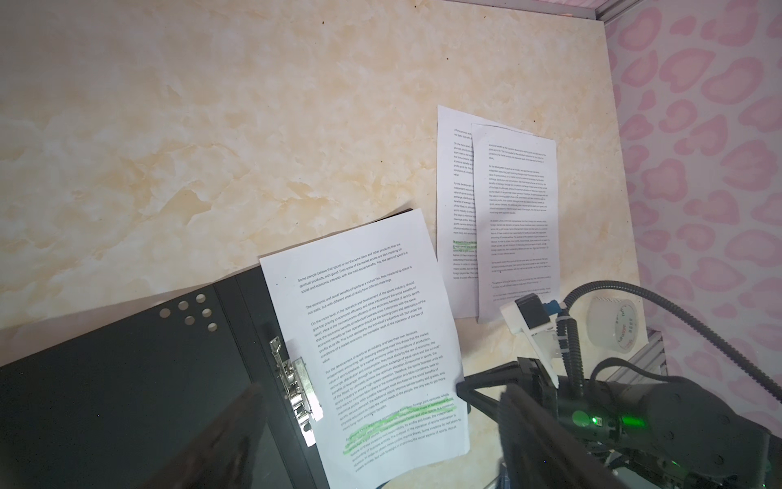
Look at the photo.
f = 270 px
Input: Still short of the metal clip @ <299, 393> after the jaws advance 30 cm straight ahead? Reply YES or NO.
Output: NO
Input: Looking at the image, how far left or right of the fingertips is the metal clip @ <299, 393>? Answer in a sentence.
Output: The lateral move that lines the hand up with the metal clip @ <299, 393> is 88 mm to the left.
